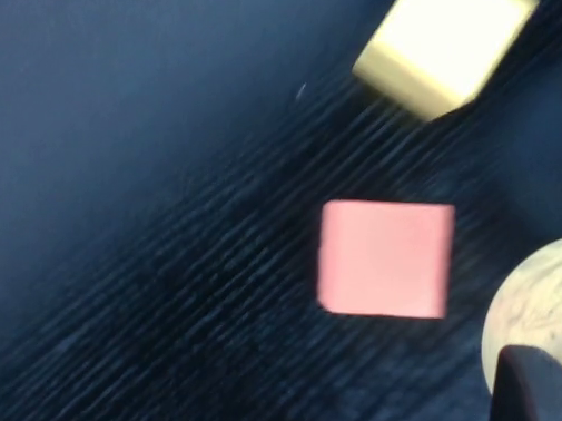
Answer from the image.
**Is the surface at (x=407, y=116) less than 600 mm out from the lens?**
Yes.

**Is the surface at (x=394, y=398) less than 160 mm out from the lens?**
No.

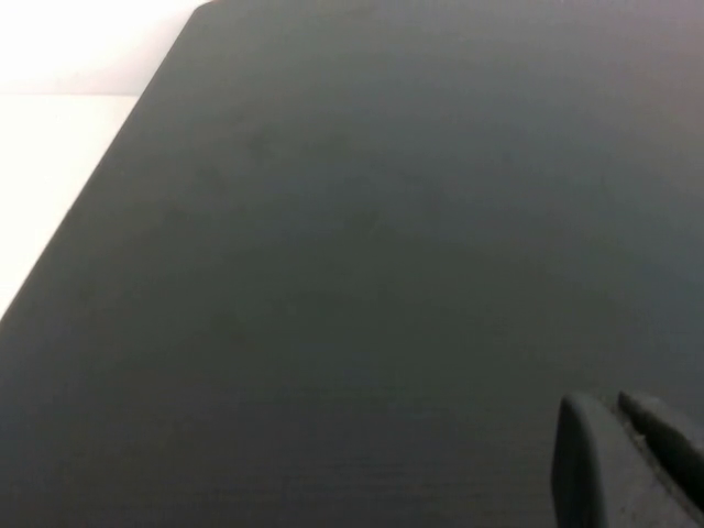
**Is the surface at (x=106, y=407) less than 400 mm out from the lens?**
Yes.

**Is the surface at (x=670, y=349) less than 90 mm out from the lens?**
No.

